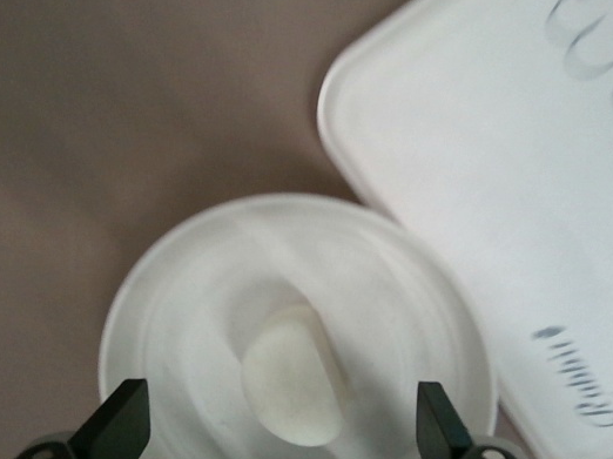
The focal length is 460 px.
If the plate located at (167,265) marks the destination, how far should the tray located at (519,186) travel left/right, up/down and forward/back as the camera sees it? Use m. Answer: left 0.175, then down 0.040, then back 0.005
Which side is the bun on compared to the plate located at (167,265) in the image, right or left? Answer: right
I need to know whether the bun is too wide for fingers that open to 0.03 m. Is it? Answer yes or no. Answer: yes
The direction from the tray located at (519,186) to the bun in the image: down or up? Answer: down
